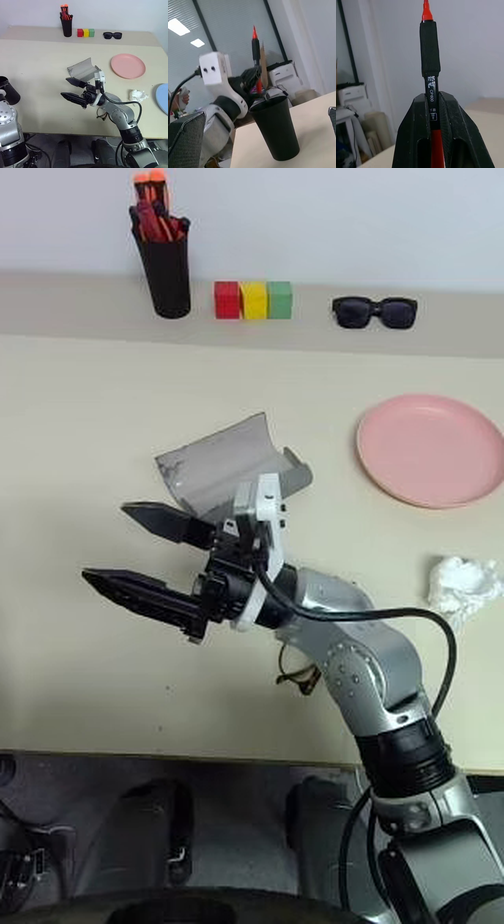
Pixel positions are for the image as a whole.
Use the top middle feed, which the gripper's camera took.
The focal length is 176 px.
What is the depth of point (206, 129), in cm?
23.5
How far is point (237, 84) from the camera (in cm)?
27.6
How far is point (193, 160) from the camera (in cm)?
8.0
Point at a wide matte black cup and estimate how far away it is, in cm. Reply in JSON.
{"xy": [275, 129], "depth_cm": 32.5}
